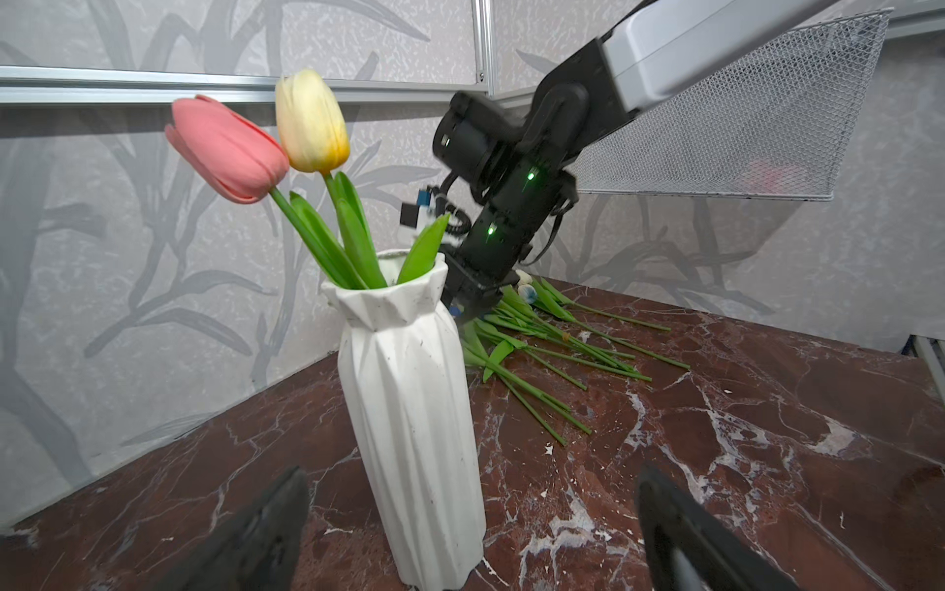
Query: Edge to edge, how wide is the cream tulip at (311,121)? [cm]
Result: ~3.2cm
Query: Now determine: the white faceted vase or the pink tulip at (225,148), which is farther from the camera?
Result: the white faceted vase
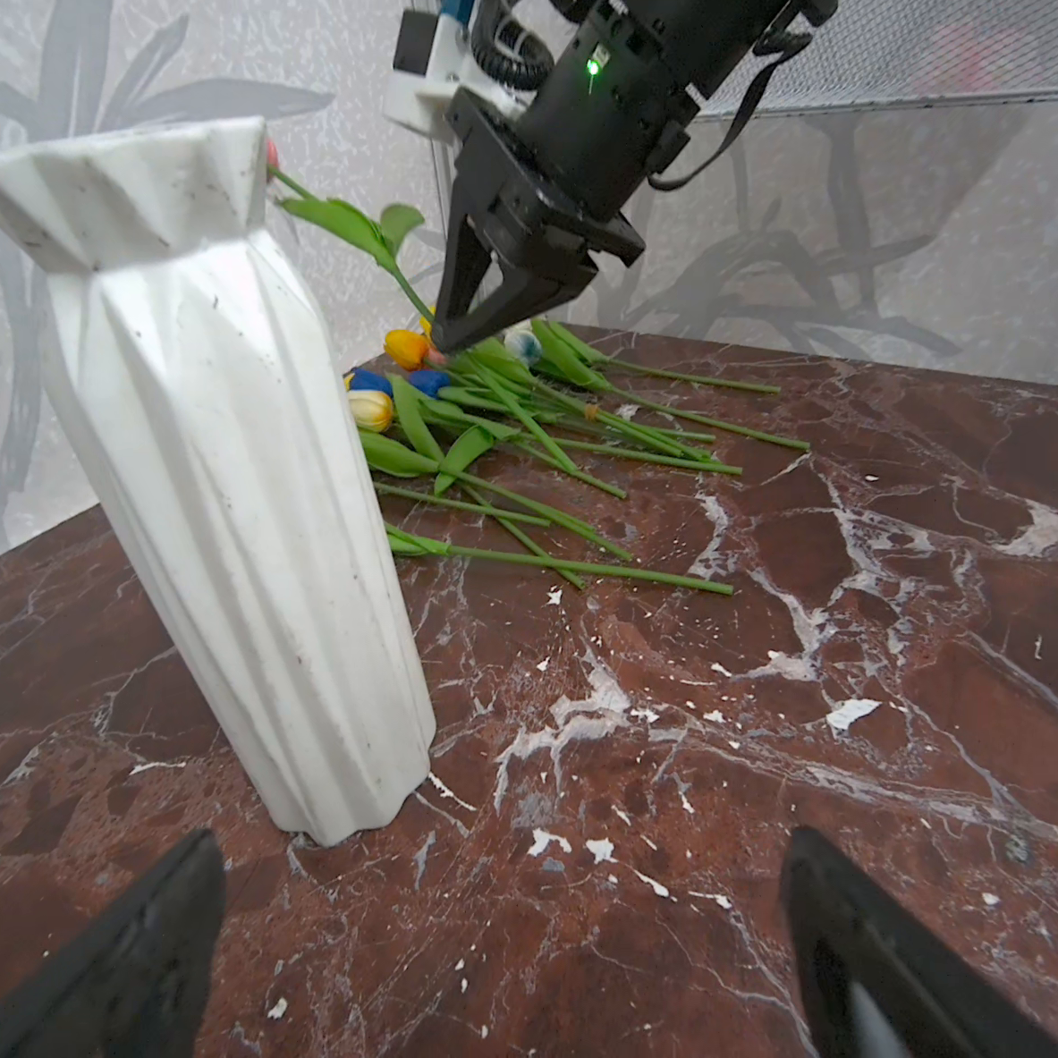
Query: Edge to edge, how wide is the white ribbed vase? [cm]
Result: ~7.4cm
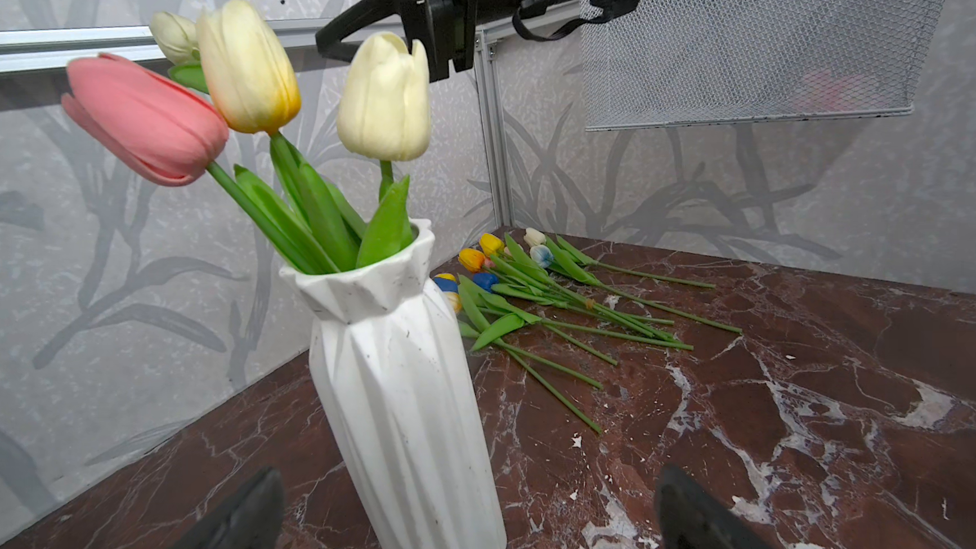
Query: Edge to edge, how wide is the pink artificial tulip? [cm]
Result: ~3.0cm
